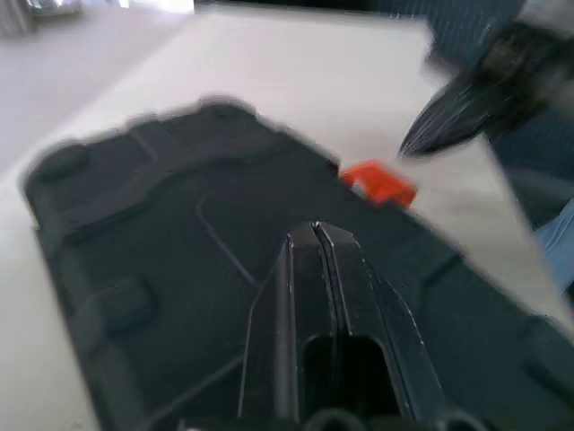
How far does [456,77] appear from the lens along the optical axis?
0.697ft

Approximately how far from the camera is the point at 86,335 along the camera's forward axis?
0.371ft

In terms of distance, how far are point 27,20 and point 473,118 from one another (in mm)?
619

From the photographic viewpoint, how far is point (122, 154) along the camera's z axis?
18.0cm

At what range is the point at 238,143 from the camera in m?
0.20

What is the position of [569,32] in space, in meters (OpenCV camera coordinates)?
(0.140, -0.092, 0.173)

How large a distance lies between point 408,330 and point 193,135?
0.555ft

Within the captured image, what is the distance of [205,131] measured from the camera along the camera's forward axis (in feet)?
0.67

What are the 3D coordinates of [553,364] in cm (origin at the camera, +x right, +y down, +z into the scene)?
(8.6, 4.7, 11.2)

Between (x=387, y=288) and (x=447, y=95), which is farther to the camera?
(x=447, y=95)

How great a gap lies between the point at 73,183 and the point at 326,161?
0.400 ft

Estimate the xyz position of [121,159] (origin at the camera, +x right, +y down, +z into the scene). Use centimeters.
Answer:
(-8.2, -2.9, 17.7)

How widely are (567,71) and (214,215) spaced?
0.19 m

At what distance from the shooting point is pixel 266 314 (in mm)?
63

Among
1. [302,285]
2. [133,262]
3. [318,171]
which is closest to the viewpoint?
[302,285]

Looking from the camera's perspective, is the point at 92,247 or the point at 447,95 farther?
the point at 447,95

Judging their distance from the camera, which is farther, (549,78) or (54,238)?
(549,78)

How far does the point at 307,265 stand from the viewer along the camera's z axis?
70 mm

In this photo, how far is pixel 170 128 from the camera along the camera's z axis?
20.2cm

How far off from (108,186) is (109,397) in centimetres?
9.5

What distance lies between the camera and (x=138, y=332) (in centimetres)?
11.1

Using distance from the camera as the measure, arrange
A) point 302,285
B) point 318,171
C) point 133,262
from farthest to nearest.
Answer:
point 318,171
point 133,262
point 302,285

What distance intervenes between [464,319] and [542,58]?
15.1cm
